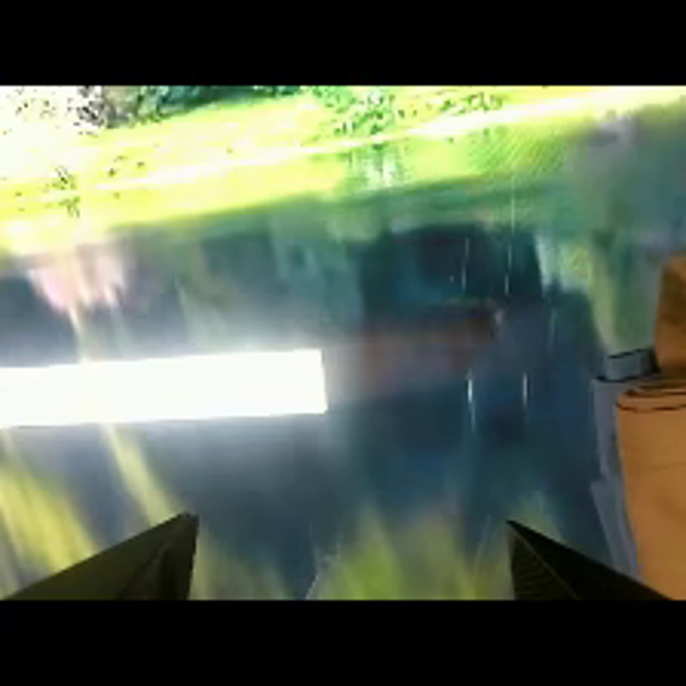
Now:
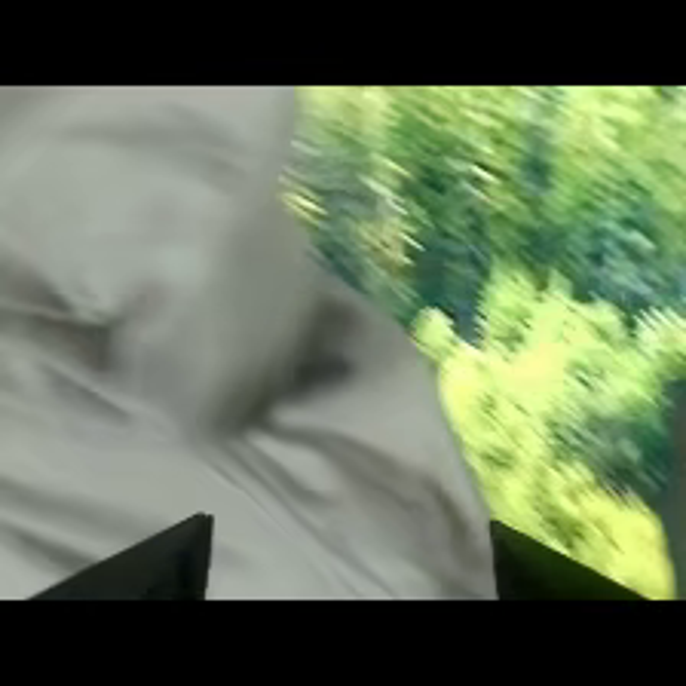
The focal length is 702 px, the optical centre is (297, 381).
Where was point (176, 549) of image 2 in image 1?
on the gripper
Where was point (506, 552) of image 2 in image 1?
on the gripper
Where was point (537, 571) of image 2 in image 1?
on the gripper
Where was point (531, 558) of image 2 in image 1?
on the gripper
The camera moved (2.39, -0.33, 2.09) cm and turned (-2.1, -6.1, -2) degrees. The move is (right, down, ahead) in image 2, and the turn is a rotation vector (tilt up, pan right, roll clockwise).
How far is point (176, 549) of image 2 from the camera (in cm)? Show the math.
Match in image 1: it moves with the camera, so can't triangulate
Depth ≈ 13.9 cm
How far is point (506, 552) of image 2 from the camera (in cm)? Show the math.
Match in image 1: it moves with the camera, so can't triangulate
Depth ≈ 14.7 cm
